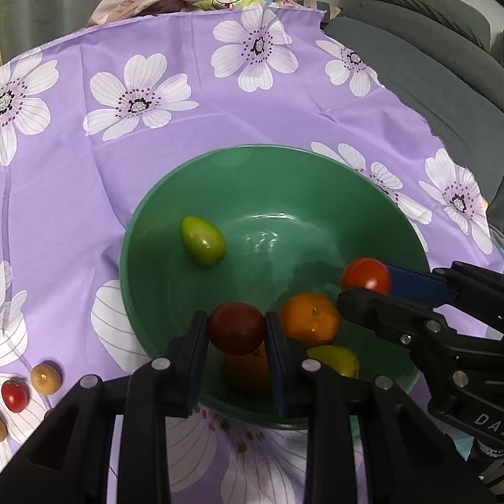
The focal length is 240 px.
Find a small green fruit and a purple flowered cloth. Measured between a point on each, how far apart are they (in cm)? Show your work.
Small green fruit: pixel (202, 239), depth ≈ 19.1 cm
Purple flowered cloth: pixel (51, 127), depth ≈ 29.7 cm
Difference across the image ≈ 39.4 cm
Depth difference = 29.7 - 19.1 = 10.6 cm
Distance = √(difference across the image² + depth difference²) = √(39.4² + 10.6²) = 40.8 cm
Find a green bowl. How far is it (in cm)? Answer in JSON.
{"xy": [294, 214], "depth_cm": 23.2}
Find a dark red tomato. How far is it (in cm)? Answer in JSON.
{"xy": [235, 325], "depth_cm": 10.7}
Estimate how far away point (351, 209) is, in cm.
20.2
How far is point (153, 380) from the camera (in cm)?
6.7
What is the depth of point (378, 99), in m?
0.42
